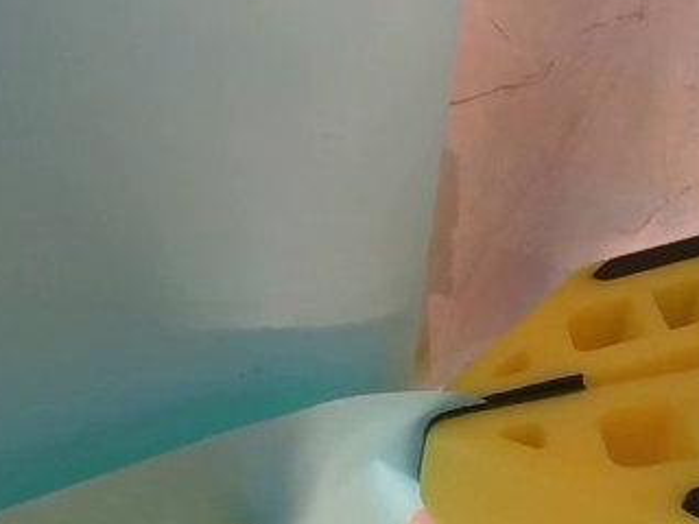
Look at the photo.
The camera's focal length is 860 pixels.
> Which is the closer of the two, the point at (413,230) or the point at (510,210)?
the point at (413,230)
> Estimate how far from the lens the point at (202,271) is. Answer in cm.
approximately 9.3 centimetres
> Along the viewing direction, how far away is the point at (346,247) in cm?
approximately 11.2 centimetres
